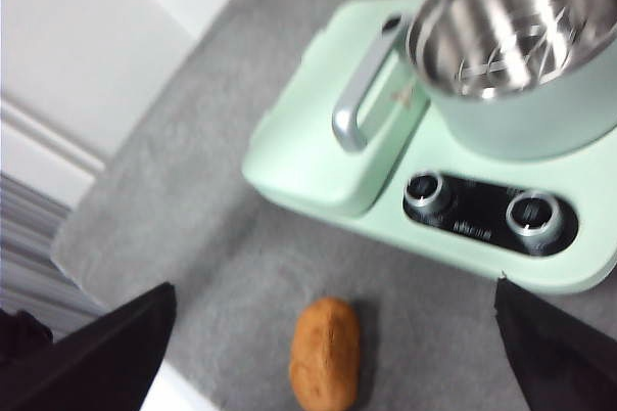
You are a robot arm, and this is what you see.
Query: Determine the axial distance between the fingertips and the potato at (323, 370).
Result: 0.178m
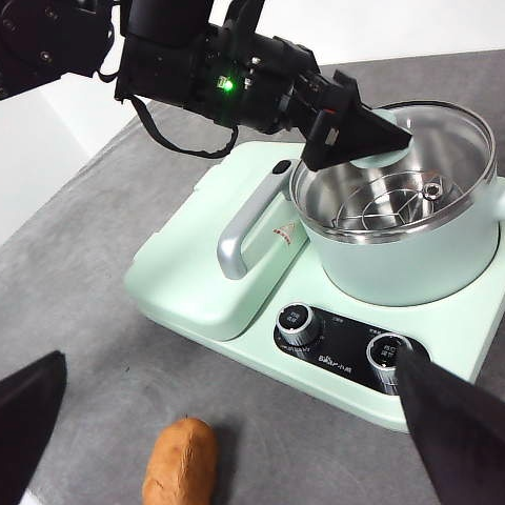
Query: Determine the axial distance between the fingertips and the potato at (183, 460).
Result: 0.195m
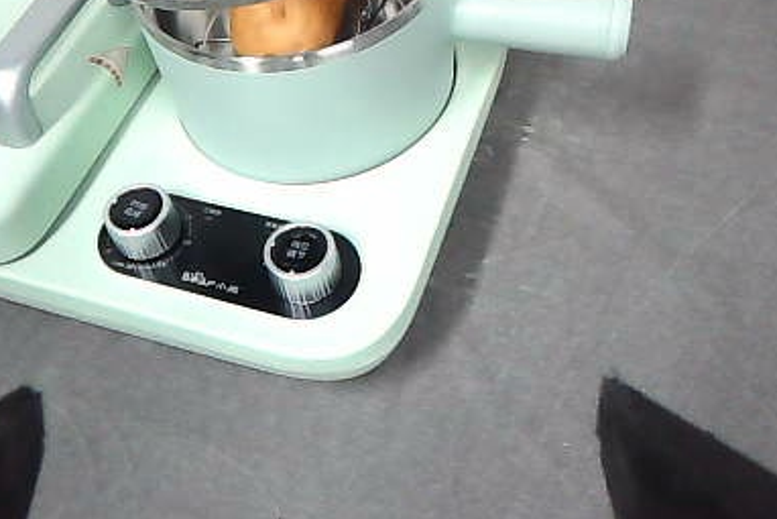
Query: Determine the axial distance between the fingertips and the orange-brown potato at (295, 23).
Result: 0.321m
